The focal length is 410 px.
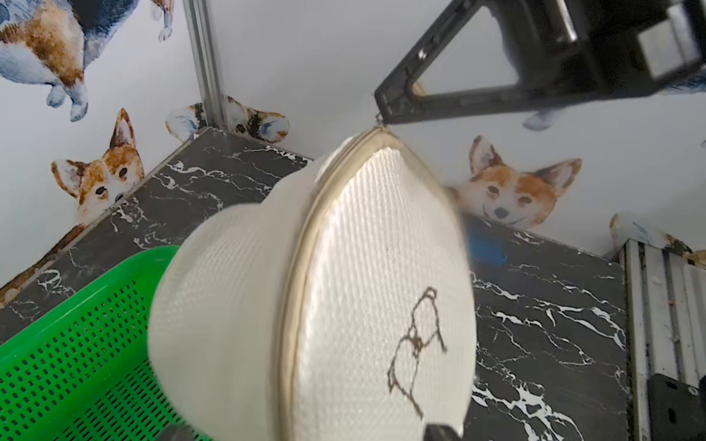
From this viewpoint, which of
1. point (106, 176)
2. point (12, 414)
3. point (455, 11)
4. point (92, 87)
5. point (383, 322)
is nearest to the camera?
point (383, 322)

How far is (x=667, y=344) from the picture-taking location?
532mm

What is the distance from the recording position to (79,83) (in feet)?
1.73

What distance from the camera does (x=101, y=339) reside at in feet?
1.36

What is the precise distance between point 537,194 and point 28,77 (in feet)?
2.34

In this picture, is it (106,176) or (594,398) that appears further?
(106,176)

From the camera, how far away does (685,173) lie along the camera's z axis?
56.8 cm

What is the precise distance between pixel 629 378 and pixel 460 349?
0.43 meters

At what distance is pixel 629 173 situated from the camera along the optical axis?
59.5 centimetres

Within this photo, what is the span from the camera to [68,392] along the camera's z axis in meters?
0.40

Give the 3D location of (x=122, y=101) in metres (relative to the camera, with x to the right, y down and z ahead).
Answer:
(-0.358, -0.173, 0.601)

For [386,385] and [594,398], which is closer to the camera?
[386,385]

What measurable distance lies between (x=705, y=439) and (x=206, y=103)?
2.647 feet

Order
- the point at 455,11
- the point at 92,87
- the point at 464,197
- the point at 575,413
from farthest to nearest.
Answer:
the point at 464,197 → the point at 92,87 → the point at 575,413 → the point at 455,11

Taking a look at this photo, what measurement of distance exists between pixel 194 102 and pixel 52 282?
15.15 inches

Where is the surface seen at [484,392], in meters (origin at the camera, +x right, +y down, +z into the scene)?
(0.140, 0.176, 0.472)

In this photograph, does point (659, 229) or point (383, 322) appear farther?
point (659, 229)

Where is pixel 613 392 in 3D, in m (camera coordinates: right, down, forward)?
(0.281, 0.176, 0.488)

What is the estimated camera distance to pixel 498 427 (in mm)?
449

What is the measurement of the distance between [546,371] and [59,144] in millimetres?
672

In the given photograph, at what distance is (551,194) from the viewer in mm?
656

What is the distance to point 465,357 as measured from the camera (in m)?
0.20

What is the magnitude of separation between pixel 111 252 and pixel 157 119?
243mm
